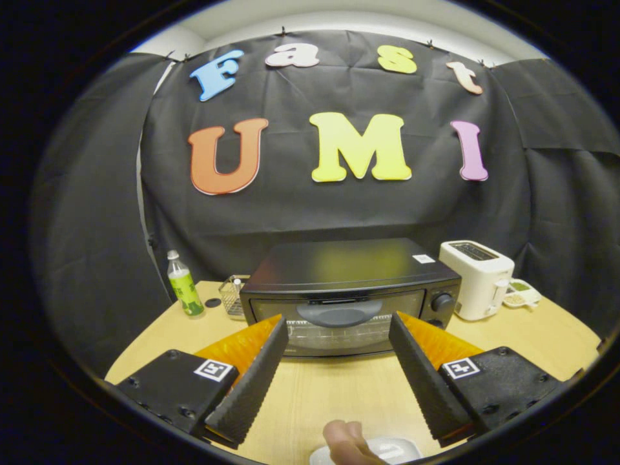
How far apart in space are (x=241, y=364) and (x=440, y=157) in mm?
832

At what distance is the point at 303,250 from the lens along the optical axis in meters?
0.43

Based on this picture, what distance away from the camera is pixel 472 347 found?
66mm

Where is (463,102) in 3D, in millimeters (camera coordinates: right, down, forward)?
(640, -682, 531)

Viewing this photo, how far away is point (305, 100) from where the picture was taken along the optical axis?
24.48 inches

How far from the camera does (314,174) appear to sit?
0.66m

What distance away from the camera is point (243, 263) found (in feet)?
2.31

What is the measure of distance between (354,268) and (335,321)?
11.9cm

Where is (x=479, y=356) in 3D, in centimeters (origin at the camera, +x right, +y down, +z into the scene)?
(7.3, 6.6, 5.1)

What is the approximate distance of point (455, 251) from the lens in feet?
1.34

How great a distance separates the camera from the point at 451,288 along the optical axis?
0.24 meters

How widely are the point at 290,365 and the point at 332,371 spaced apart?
0.257 ft

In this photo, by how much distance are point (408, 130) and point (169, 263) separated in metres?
0.89

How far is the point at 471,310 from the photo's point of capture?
321 mm

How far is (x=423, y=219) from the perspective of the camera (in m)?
0.65

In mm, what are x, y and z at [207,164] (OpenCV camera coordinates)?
(-381, -281, 650)

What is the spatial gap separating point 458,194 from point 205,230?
0.95 metres

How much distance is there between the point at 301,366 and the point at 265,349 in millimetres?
293
